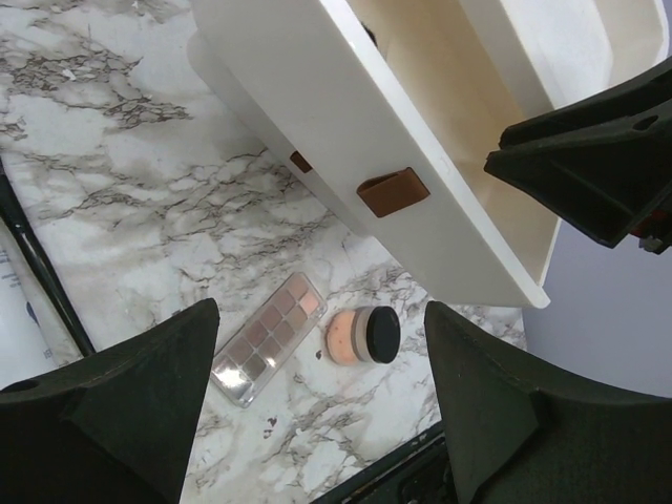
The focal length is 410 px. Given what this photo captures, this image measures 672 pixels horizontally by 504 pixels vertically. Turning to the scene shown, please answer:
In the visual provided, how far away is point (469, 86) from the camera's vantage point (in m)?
0.343

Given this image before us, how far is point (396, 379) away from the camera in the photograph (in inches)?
19.74

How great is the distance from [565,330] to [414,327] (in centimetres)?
34.5

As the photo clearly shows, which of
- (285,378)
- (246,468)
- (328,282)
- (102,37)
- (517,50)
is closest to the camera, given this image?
(517,50)

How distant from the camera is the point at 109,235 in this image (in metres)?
0.309

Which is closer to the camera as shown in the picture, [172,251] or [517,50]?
[517,50]

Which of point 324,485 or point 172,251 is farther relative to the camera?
point 324,485

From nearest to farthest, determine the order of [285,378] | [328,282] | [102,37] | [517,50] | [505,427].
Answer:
1. [505,427]
2. [517,50]
3. [102,37]
4. [285,378]
5. [328,282]

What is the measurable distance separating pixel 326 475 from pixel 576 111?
0.390 m

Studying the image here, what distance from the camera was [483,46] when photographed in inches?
9.33

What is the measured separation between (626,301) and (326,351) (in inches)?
19.72

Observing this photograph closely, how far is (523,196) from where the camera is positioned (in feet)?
1.076

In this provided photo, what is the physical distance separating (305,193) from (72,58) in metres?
0.223

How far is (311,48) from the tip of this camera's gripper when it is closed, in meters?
0.116

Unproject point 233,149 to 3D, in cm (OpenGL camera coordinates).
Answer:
(-9.9, 10.0, -38.3)

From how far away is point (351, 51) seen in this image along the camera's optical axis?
0.566ft

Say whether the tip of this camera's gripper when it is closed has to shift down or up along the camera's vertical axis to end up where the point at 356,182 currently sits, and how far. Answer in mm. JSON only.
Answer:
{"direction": "up", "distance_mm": 62}

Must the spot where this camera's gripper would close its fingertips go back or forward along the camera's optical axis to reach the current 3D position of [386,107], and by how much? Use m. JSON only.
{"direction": "forward", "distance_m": 0.037}

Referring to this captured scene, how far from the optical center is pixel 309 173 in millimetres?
413

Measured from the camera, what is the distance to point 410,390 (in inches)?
20.31

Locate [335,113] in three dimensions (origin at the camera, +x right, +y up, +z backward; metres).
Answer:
(-0.002, 0.071, -0.205)

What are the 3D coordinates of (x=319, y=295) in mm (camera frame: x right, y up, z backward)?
(-20, -39, -421)

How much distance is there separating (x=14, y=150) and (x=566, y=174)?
0.346m

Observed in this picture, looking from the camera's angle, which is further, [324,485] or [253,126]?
[324,485]

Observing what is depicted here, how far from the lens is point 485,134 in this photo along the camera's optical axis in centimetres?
35.7

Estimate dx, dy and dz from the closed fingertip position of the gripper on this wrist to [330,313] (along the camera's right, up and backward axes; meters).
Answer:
(-0.003, -0.042, -0.293)
